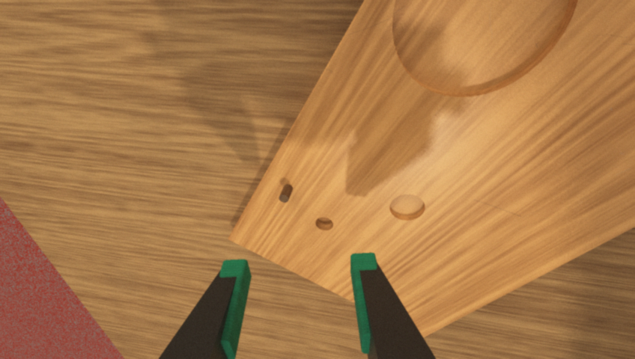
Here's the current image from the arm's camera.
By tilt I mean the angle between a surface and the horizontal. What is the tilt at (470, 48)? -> ~0 degrees
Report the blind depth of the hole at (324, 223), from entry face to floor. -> ~0.5 cm
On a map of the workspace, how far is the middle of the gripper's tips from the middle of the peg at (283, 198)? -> ~1.7 cm
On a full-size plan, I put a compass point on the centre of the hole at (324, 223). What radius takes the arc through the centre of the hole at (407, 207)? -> ~4.3 cm
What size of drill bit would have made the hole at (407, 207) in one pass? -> ~1.6 cm
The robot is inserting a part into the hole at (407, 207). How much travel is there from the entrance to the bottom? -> ~0.3 cm
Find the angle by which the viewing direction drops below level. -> ~54 degrees
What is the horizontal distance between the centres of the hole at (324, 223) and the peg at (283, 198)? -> ~2.8 cm
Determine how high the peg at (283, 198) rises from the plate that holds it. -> ~0.8 cm
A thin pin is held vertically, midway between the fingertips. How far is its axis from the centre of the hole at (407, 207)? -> ~4.4 cm
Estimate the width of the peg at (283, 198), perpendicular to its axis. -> ~0.5 cm
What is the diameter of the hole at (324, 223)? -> ~0.9 cm
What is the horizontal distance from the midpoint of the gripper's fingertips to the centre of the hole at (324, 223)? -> ~1.2 cm
